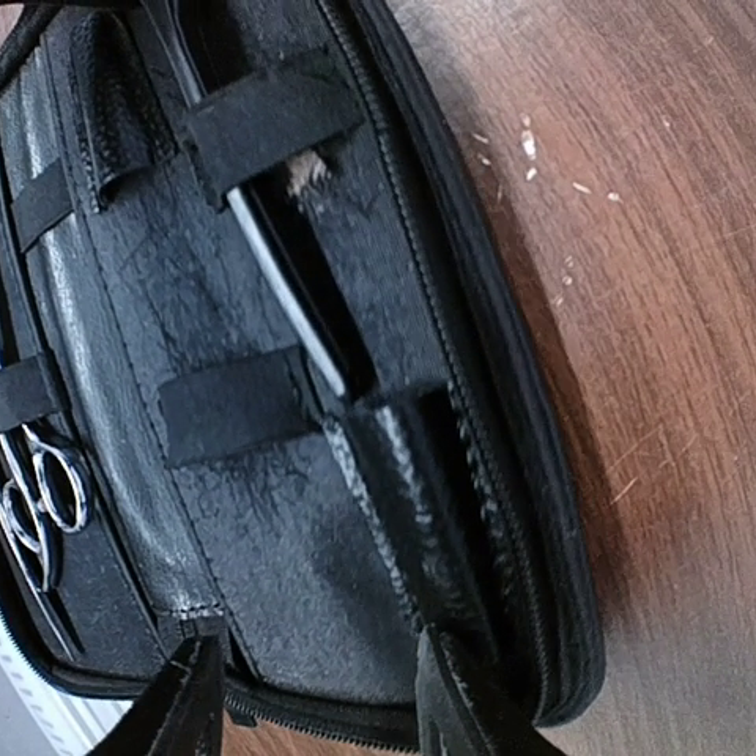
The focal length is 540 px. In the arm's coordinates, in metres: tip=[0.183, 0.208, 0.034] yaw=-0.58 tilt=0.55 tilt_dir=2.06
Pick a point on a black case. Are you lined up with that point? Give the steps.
Black case: at (370, 542)
Where the gripper would land: (363, 607)
Offset right in the picture: about 0.002 m
Offset up in the picture: about 0.018 m
Picture right, in the arm's axes = (cos(yaw), sin(yaw)) = (cos(-0.58), sin(-0.58)) = (0.836, -0.548)
Picture up, in the arm's axes = (-sin(yaw), cos(yaw)) = (0.548, 0.836)
Move = offset right * picture right + offset up * picture up = 0.002 * (0.836, -0.548) + 0.018 * (0.548, 0.836) = (0.012, 0.014) m
New position = tip + move = (0.183, 0.208) + (0.012, 0.014) = (0.195, 0.222) m
Distance to move = sqrt(0.012^2 + 0.014^2) = 0.018 m
Lined up (within 0.02 m)? 0.018 < 0.02, so yes
